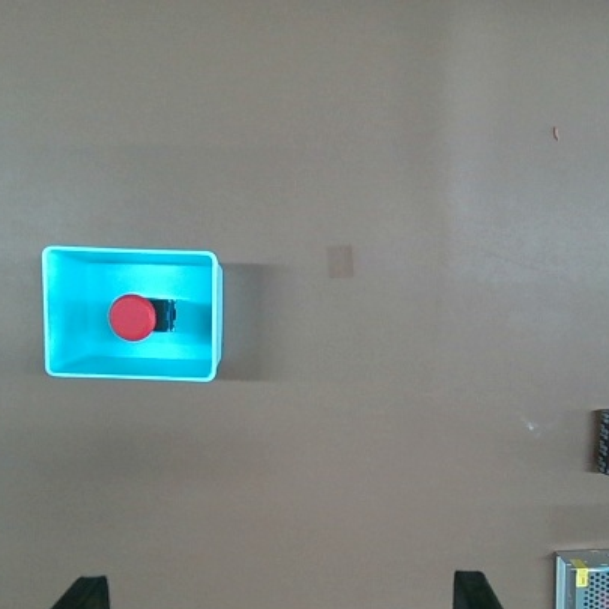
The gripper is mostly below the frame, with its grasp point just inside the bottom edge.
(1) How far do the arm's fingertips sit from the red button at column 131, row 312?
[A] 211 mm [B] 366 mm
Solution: B
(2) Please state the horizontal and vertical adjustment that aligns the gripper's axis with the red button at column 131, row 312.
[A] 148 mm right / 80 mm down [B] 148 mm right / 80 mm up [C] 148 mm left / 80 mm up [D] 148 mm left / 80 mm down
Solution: C
